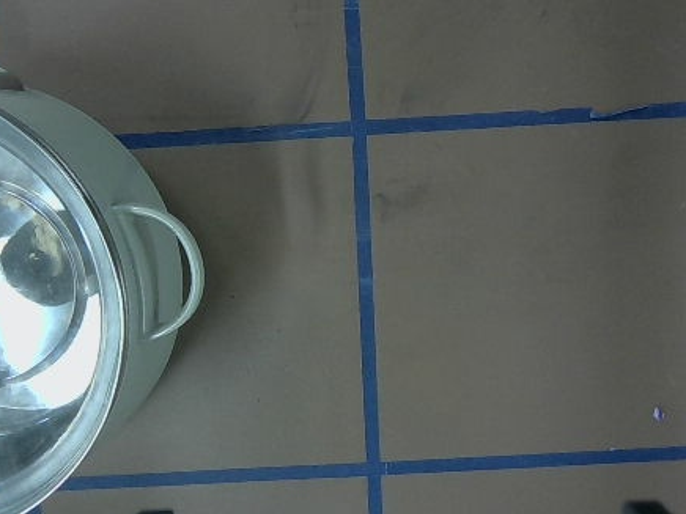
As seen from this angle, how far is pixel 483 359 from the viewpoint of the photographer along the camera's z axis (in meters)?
0.503

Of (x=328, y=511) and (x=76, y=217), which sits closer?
(x=76, y=217)

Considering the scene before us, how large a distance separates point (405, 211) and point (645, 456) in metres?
0.244

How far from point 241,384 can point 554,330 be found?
219 mm

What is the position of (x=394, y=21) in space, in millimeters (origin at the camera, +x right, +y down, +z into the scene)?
(33, -153, 468)

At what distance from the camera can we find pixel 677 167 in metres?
0.481

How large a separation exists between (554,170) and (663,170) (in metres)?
0.072

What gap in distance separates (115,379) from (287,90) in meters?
0.218

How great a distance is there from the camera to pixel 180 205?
1.601 feet

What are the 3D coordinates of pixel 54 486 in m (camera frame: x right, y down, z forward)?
(-0.150, 0.119, 0.379)

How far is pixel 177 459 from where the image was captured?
0.516 m

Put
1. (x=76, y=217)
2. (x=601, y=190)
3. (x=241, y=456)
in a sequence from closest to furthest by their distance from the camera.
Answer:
(x=76, y=217), (x=601, y=190), (x=241, y=456)

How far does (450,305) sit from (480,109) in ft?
0.437

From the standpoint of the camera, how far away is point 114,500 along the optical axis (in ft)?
1.710

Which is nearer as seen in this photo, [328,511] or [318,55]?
[318,55]

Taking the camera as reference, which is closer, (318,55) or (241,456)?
(318,55)

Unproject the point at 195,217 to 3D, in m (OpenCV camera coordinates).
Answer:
(-0.099, -0.027, 0.489)

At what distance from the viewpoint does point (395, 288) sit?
495 millimetres

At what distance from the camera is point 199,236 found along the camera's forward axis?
0.491 m

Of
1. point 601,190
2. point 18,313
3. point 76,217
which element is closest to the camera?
point 76,217

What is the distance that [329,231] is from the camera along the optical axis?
0.490 meters

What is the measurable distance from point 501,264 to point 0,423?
331mm

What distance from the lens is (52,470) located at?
0.382 m
